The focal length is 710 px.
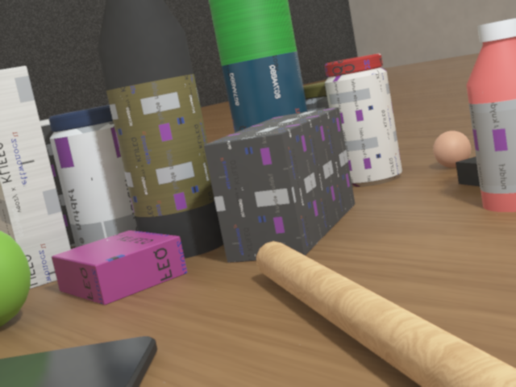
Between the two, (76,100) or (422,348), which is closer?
(422,348)

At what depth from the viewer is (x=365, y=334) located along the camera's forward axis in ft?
1.084

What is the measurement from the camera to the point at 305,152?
1.854 feet

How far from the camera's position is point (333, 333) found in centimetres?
37.9

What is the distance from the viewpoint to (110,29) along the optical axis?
580 millimetres

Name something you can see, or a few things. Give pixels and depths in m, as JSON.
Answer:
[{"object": "ball", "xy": [451, 148], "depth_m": 0.754}, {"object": "jar", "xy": [365, 118], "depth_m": 0.744}]

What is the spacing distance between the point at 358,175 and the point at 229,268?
263 mm

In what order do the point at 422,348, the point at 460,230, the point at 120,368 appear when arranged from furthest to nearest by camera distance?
the point at 460,230 > the point at 120,368 > the point at 422,348

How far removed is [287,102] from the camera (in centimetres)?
78.8

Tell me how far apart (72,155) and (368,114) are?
0.305 meters

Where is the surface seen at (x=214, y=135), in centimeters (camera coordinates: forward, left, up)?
(183.6, 11.3, 15.1)

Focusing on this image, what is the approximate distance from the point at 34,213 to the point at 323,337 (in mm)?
320

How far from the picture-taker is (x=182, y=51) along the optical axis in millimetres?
594

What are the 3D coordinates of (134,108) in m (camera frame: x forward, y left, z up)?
(0.582, 0.101, 0.070)

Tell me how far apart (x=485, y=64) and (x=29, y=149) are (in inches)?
14.70

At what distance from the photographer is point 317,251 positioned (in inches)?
21.42

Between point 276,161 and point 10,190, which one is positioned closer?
point 276,161

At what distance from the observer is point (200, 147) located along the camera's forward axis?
1.984ft
